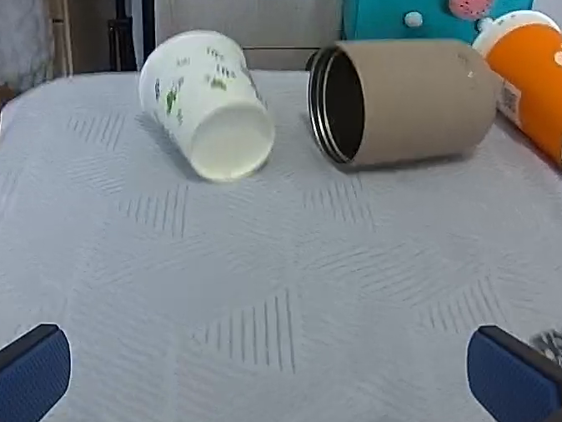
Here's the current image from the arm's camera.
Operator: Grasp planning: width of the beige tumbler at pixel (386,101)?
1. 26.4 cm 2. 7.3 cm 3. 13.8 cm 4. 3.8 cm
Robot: 2.
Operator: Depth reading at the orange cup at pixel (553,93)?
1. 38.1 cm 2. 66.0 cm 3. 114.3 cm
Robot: 1.
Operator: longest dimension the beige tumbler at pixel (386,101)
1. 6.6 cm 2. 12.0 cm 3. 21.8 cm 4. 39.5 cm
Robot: 2.
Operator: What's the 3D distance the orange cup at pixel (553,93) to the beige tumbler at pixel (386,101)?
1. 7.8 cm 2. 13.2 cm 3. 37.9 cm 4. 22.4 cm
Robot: 2.
